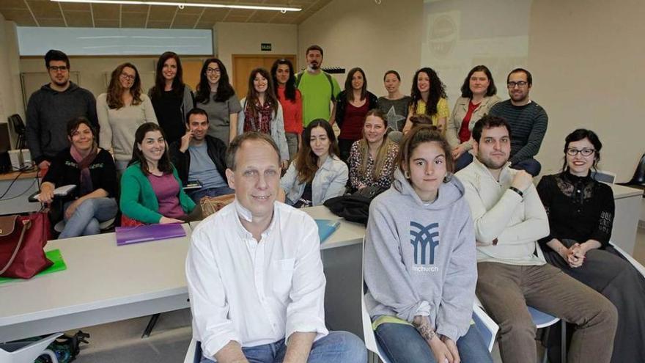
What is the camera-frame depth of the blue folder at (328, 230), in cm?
219.7
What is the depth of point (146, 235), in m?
2.139
